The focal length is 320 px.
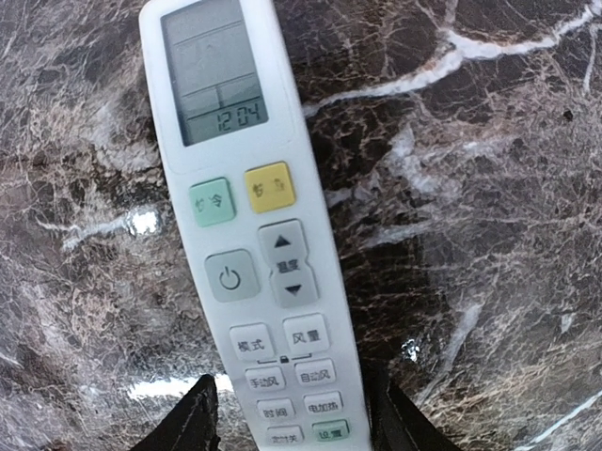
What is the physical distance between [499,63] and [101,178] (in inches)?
5.30

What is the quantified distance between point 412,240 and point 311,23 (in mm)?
70

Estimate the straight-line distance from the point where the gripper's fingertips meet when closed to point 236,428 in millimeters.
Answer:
36

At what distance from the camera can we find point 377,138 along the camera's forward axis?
8.5 centimetres

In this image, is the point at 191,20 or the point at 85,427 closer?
the point at 191,20

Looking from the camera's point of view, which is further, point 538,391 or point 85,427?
point 85,427

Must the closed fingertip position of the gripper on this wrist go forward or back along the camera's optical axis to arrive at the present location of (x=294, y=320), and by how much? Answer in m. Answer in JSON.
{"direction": "back", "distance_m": 0.019}

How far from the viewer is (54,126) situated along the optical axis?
9.5cm

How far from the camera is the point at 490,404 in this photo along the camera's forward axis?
0.309 feet

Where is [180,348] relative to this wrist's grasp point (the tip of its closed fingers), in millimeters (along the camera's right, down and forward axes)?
(-39, -9, 9)

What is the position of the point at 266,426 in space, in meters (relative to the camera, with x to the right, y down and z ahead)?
(-0.007, 0.057, 0.080)

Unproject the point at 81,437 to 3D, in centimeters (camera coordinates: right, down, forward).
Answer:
(-11.3, 11.4, 12.1)

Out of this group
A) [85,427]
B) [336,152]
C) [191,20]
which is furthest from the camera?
[85,427]

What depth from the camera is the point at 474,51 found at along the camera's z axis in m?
0.077

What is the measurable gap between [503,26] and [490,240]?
0.228 ft

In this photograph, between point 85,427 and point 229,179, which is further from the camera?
point 85,427

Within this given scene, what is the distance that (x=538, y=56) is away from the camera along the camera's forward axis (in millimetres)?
74

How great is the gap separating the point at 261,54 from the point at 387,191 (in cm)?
4.9

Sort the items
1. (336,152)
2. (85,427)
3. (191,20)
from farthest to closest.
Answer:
(85,427) > (336,152) > (191,20)

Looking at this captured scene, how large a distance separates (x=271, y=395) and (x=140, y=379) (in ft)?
0.207

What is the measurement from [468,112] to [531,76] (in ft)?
0.097

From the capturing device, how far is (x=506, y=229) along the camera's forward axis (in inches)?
3.33

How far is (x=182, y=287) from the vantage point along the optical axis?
98 mm

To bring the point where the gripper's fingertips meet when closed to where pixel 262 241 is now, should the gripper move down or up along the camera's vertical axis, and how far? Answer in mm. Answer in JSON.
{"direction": "up", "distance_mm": 48}

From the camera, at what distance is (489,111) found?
0.080m

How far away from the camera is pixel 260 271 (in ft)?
0.241

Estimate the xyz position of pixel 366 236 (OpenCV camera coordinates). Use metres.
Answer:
(0.021, 0.003, 0.090)
